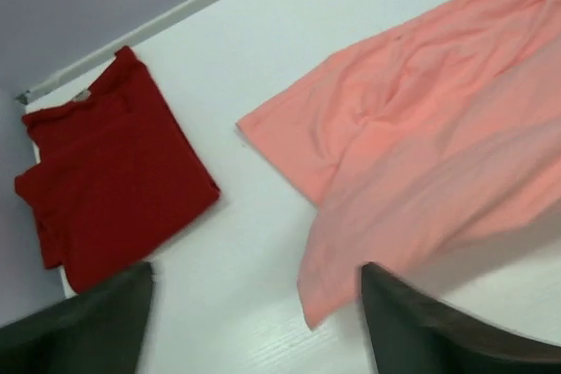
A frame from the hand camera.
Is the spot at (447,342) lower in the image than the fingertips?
yes
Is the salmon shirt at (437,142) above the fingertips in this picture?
yes
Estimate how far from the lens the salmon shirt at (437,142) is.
0.443 meters
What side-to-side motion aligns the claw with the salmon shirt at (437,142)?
0.186 meters to the right
